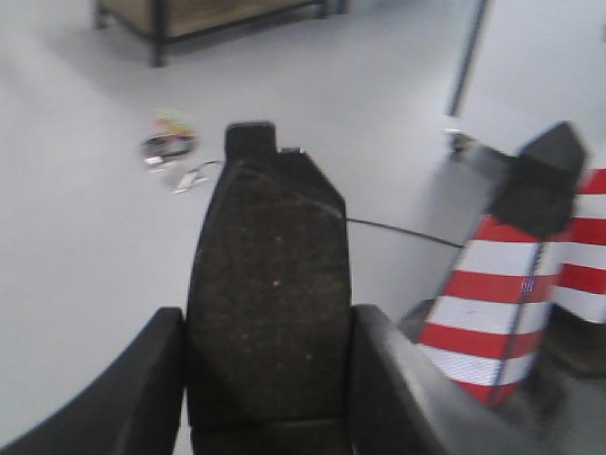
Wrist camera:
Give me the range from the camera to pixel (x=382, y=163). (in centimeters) About 202.9 cm from the camera.
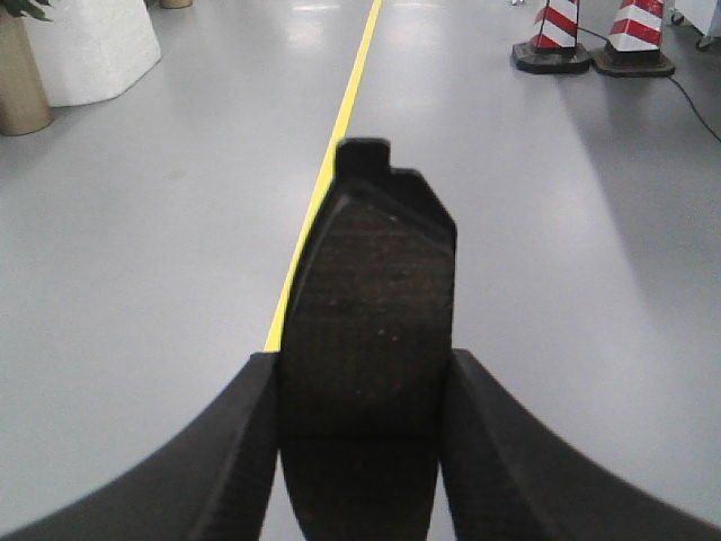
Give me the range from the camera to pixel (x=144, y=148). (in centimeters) About 239.0 cm from the camera.
